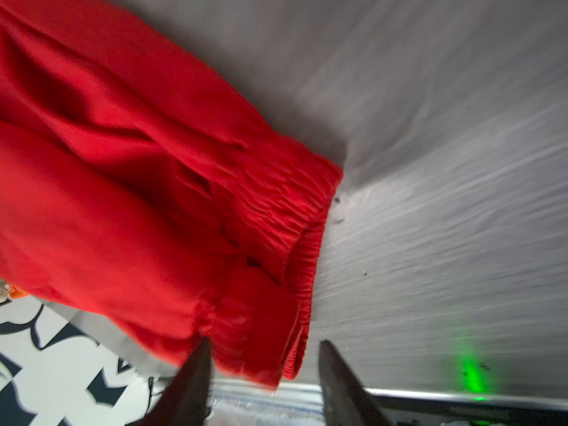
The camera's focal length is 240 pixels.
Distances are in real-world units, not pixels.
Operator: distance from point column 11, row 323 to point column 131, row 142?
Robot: About 90.2 centimeters.
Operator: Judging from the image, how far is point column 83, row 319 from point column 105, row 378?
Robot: About 28.1 centimeters.
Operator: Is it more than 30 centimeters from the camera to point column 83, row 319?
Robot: Yes.
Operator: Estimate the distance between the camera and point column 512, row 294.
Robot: About 12.0 centimeters.
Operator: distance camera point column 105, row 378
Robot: About 69.3 centimeters.
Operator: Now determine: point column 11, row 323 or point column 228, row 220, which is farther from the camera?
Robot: Point column 11, row 323.
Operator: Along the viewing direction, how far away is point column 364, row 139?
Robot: About 10.0 centimeters.
